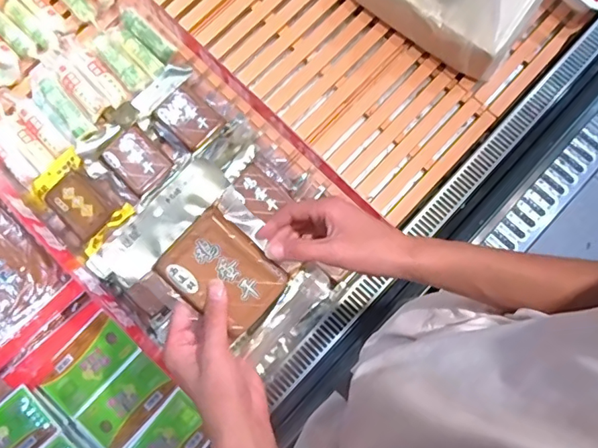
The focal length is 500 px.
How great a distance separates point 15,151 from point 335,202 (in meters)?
0.637

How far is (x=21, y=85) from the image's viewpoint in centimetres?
89.0

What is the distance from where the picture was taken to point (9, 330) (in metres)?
0.723

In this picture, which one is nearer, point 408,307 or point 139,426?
point 408,307

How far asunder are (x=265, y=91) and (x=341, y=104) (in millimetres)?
145

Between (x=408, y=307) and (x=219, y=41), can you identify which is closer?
(x=408, y=307)

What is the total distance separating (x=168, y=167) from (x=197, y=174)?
0.406 metres

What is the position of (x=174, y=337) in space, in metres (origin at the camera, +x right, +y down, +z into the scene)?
(-0.112, 0.101, 0.452)

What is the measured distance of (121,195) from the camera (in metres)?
0.819

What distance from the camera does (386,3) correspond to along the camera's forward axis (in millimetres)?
898

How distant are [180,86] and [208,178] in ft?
1.489

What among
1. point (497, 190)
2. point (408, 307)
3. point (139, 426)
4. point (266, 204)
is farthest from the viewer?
point (497, 190)

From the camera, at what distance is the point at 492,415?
0.267 m

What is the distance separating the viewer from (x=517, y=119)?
3.107 feet

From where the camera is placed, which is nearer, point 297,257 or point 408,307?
point 297,257

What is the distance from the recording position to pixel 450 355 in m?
0.369

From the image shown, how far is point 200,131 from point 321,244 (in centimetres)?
45.9

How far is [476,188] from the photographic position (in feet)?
3.072

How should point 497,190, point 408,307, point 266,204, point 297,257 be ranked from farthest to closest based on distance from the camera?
point 497,190 → point 266,204 → point 408,307 → point 297,257

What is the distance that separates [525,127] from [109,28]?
2.529 ft

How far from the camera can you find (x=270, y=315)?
1.560 ft

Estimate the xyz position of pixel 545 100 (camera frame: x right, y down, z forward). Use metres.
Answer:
(0.463, -0.233, 0.948)

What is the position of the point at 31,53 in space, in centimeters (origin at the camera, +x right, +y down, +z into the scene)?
(-46.7, -29.8, 88.0)
